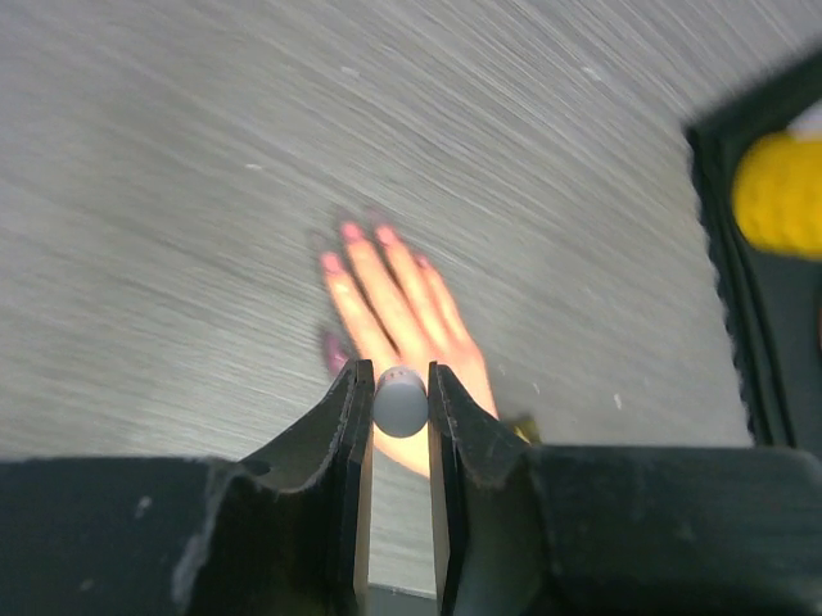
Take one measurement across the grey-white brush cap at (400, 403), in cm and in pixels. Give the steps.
Real size ≈ 1.9 cm
Edge pixels: (400, 366), (400, 436)
Size in pixels = 436 − 366 = 70 px
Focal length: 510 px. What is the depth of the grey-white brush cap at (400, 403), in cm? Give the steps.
Depth = focal length × real size ÷ size in pixels = 510 × 1.9 ÷ 70 = 13.8 cm
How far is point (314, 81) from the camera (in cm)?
26.5
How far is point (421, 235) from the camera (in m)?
0.305
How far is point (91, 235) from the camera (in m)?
0.244
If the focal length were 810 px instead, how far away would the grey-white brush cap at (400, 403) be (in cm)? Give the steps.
Depth = focal length × real size ÷ size in pixels = 810 × 1.9 ÷ 70 = 22.0 cm
